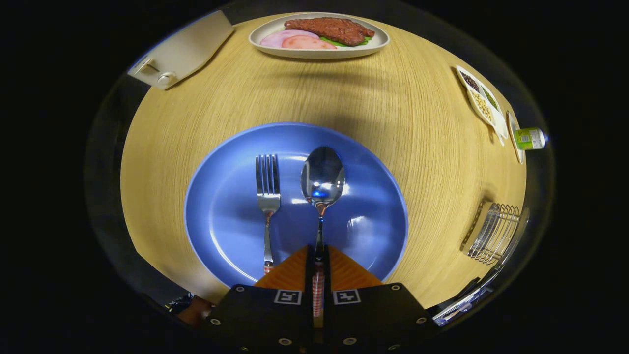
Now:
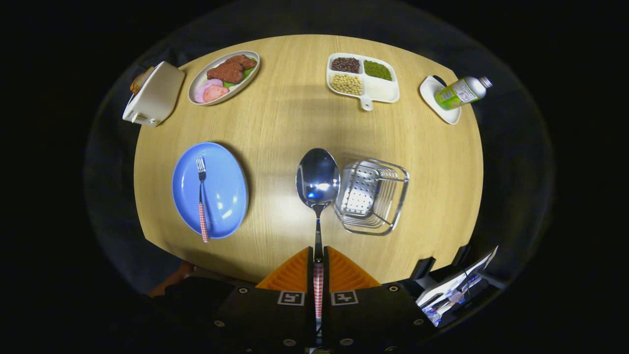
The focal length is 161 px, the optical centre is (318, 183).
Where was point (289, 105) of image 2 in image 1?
[441, 108]
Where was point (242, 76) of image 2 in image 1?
[362, 40]
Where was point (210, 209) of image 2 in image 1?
hidden
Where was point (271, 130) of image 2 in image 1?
[426, 138]
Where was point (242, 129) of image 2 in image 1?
[378, 119]
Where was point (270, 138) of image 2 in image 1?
[425, 152]
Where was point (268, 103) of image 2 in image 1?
[414, 93]
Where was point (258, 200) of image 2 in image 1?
hidden
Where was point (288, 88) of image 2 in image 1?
[432, 84]
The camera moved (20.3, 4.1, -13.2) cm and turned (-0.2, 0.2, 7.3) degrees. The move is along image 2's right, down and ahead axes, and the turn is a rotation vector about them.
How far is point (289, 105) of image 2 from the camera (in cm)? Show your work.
Match in image 1: (441, 108)
Lens distortion: too large to triangulate
Depth by eye: about 27.5 cm
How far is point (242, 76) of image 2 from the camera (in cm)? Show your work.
Match in image 1: (362, 40)
Lens distortion: too large to triangulate
Depth by eye: about 25.3 cm
